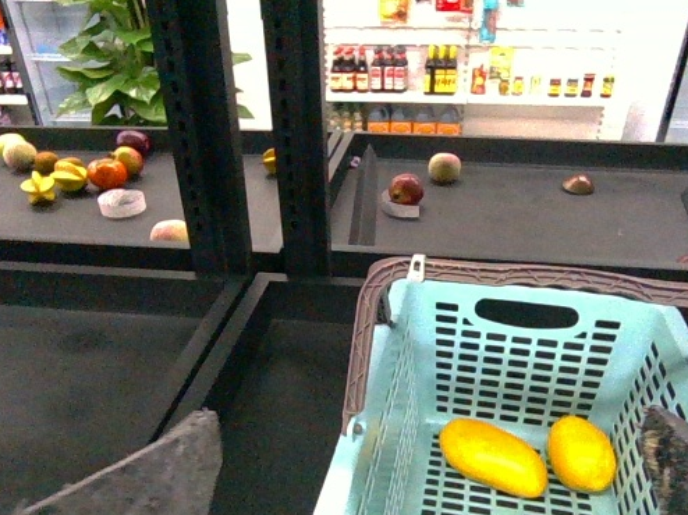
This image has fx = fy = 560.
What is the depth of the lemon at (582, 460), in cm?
59.1
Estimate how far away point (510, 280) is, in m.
0.376
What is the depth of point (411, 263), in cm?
38.4
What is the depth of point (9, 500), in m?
0.591
